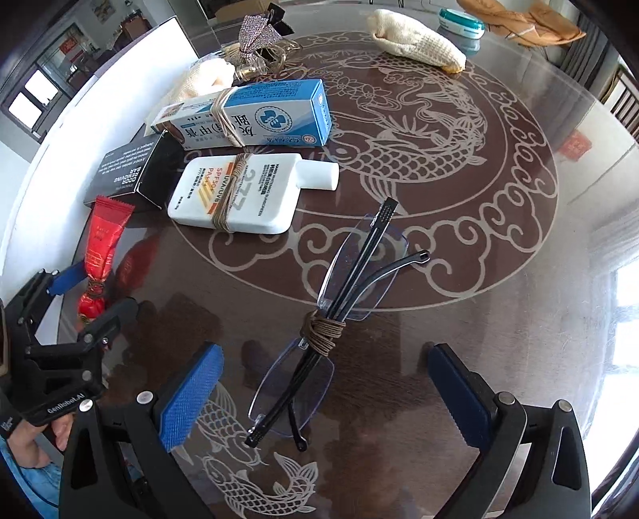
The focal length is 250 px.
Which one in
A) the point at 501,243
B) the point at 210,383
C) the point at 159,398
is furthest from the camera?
the point at 501,243

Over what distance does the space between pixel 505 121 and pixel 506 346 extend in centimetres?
18.3

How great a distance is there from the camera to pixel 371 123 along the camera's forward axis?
149 millimetres

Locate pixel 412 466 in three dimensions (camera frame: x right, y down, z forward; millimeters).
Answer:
(49, 106, 98)

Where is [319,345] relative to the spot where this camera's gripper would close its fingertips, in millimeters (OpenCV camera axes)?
(-3, -5, -24)

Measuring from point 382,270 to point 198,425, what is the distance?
0.15m

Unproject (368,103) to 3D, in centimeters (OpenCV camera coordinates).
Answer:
(3.5, -13.1, 15.4)

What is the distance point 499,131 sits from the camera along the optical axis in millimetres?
135

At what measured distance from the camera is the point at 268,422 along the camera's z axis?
0.357ft

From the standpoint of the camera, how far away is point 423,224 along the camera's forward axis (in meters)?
0.13

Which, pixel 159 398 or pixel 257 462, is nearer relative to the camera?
pixel 159 398

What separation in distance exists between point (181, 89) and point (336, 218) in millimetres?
169

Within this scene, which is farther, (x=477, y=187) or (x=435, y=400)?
(x=477, y=187)

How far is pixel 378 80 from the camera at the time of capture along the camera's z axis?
0.16 meters

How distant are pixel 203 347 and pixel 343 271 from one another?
79 mm

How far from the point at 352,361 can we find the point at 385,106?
17.8 cm

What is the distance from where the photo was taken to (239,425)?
0.12 metres

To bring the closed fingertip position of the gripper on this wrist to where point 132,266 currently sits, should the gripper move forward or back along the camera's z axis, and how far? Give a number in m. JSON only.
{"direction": "forward", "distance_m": 0.023}

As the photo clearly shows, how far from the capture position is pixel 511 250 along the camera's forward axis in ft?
0.38

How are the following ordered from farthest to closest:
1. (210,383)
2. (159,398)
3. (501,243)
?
(501,243)
(210,383)
(159,398)

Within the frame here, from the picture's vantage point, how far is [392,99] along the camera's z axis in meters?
0.15

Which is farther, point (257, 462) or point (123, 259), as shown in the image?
point (123, 259)

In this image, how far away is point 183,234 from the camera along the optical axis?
149 millimetres

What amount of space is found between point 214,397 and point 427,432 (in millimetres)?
122

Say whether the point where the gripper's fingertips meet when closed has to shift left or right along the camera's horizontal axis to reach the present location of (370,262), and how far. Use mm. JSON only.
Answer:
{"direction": "right", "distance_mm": 23}

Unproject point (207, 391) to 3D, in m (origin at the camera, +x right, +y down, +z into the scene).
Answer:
(-0.051, 0.052, 0.090)

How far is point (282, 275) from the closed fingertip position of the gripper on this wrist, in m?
0.04
